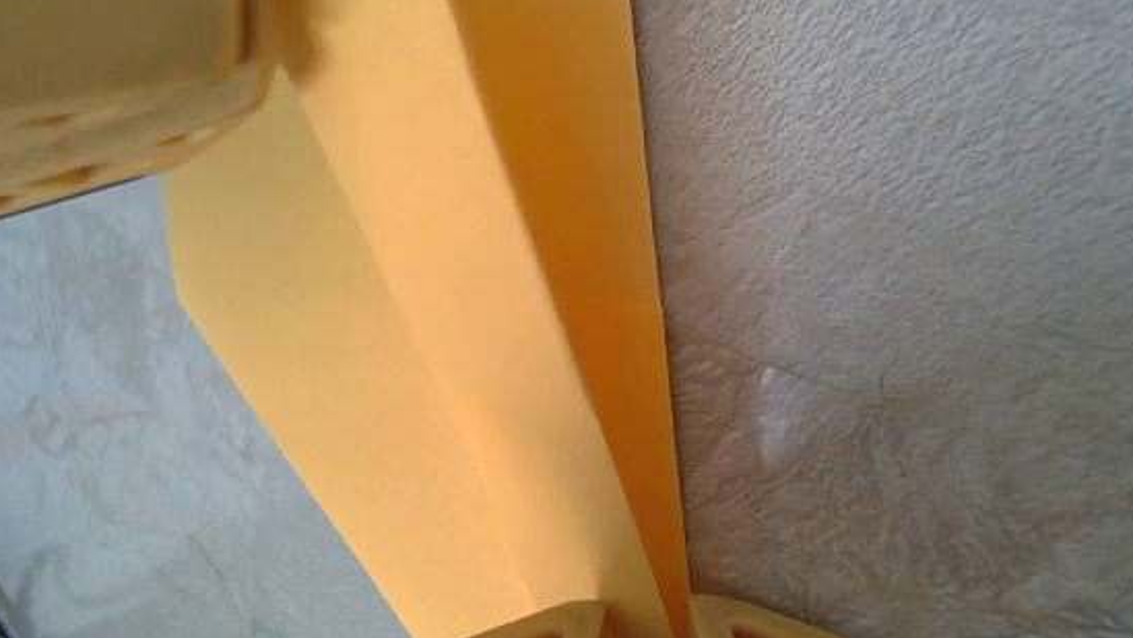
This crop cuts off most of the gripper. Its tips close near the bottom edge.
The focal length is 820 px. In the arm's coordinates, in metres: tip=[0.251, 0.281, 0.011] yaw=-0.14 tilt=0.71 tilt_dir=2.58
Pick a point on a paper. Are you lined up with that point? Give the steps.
Paper: at (436, 242)
Where the gripper would land if lowered vertically: (653, 633)
Gap right in the picture ≈ -0.024 m
Gap up in the picture ≈ 0.044 m
Picture right, in the arm's axes = (cos(yaw), sin(yaw)) = (cos(-0.14), sin(-0.14)) = (0.990, -0.140)
Picture up, in the arm's axes = (-sin(yaw), cos(yaw)) = (0.140, 0.990)
Move = gap right × picture right + gap up × picture up = -0.024 × (0.990, -0.140) + 0.044 × (0.140, 0.990) = (-0.018, 0.047) m
Goal = tip + move = (0.251, 0.281) + (-0.018, 0.047) = (0.233, 0.328) m
Length of the move = √((-0.018)² + 0.047²) = 0.050 m
Lined up (within 0.02 m)? 0.050 ≥ 0.02, so no
